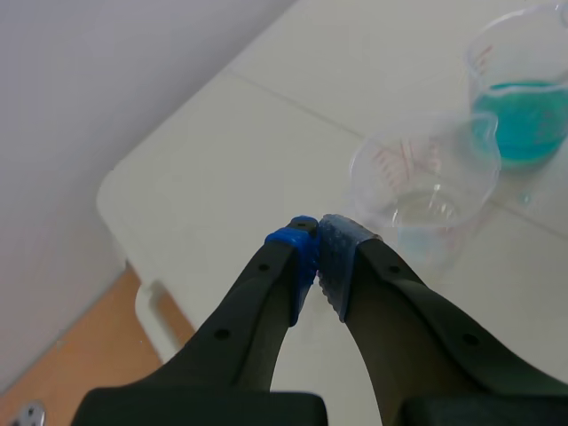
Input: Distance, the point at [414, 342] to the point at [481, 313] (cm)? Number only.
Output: 22.3
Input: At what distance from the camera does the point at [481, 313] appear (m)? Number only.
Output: 0.256
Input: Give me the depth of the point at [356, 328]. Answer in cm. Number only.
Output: 10.2
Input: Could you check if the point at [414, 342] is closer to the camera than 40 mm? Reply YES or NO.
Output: NO
